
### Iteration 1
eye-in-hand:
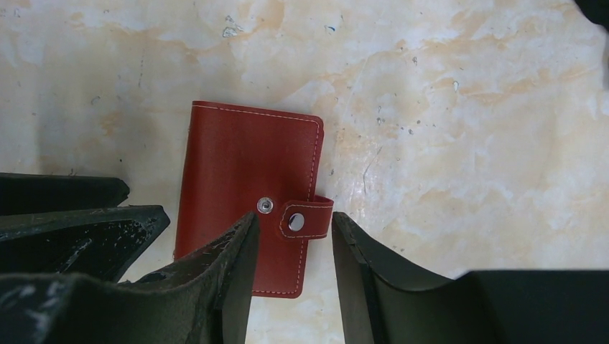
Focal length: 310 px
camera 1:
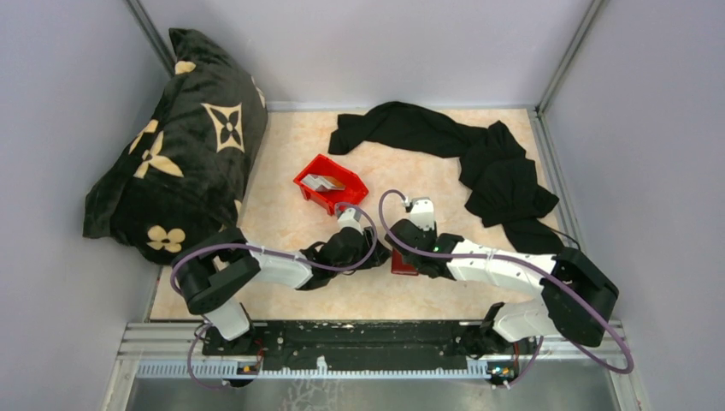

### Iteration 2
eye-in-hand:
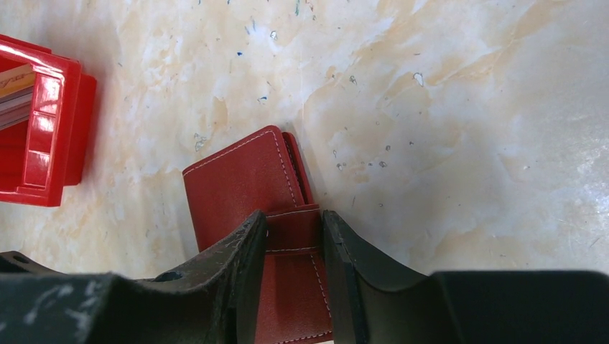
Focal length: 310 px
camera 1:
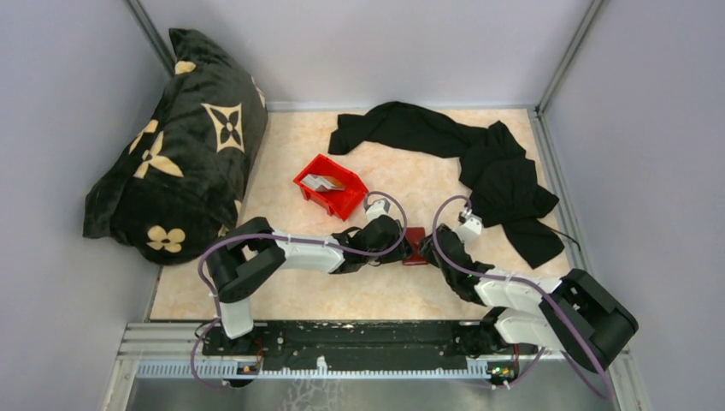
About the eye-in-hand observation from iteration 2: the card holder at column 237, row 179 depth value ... 167 millimeters.
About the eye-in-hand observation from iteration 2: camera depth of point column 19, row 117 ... 286 millimeters.
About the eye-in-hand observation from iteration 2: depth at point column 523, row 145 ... 113 millimeters.
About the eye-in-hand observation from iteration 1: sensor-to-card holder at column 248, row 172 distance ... 169 millimeters.
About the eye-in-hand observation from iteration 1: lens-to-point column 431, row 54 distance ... 187 millimeters.
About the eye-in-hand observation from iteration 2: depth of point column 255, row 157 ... 161 millimeters.
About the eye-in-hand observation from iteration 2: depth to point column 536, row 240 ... 111 millimeters.
